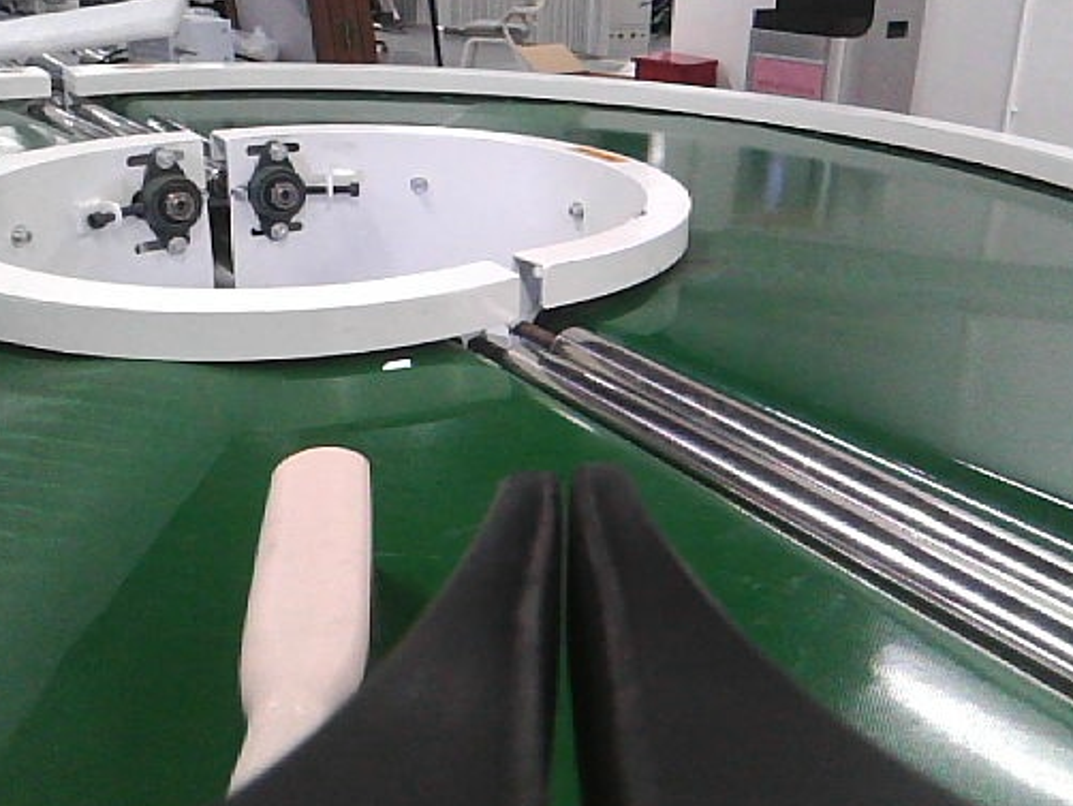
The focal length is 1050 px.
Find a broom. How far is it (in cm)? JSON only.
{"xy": [310, 597], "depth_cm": 32.7}
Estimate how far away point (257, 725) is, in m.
0.275
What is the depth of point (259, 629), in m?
0.317
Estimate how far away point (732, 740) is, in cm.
6.7
